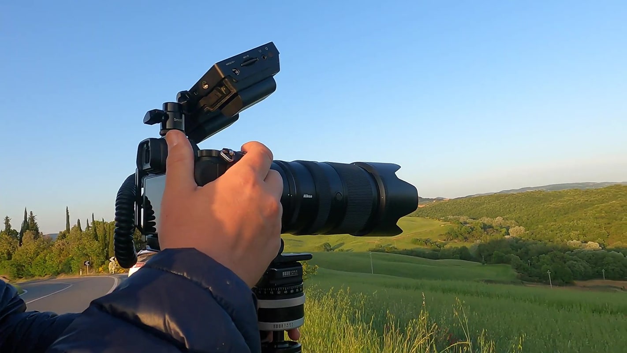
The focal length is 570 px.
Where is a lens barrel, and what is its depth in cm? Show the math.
Location: (343, 198)
Edges: (281, 196), (417, 202)
Size in the image = sqrt((417 - 281)^2 + (202 - 196)^2) = 136 px
True size: about 17.3 cm
Depth = focal length * true size / size in the image = 570 * 17.3 / 136 = 72.5 cm
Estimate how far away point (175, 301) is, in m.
0.585
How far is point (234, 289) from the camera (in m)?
0.593
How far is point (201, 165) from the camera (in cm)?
62.8
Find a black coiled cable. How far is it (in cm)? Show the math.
Location: (125, 223)
Edges: (125, 268), (130, 175)
Size in the image = sqrt((130 - 125)^2 + (268 - 175)^2) = 93 px
True size: about 11.3 cm
Depth = focal length * true size / size in the image = 570 * 11.3 / 93 = 69.3 cm
